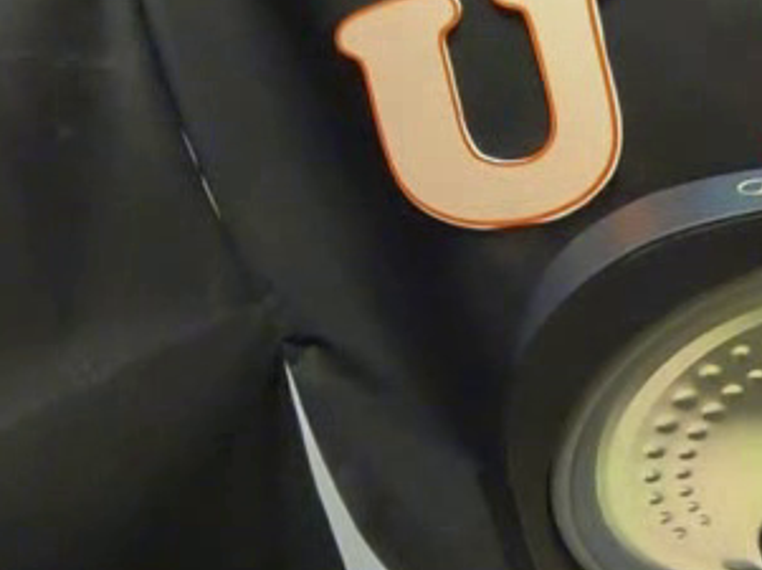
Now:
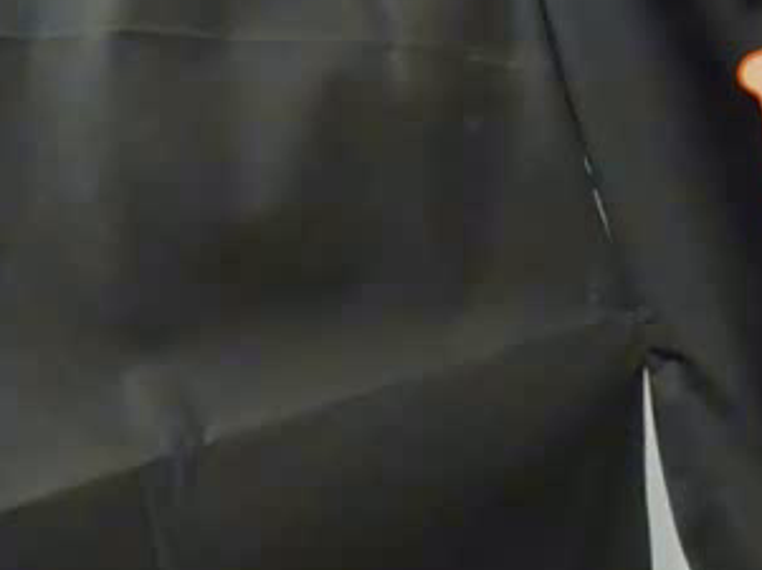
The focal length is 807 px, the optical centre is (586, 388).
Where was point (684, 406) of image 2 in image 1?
[332, 391]
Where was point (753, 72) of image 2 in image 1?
[350, 35]
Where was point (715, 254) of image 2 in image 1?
[340, 229]
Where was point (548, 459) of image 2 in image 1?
[195, 473]
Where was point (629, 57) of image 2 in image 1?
[222, 38]
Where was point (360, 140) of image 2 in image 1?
out of view
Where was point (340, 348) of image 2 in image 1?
out of view
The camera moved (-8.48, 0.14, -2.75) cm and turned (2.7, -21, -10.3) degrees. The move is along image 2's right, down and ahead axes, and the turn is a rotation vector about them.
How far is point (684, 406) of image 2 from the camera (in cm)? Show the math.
Match in image 1: (332, 391)
Lens distortion: too large to triangulate
Estimated depth ≈ 113.8 cm
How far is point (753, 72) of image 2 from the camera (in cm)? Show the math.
Match in image 1: (350, 35)
Lens distortion: too large to triangulate
Estimated depth ≈ 91.9 cm
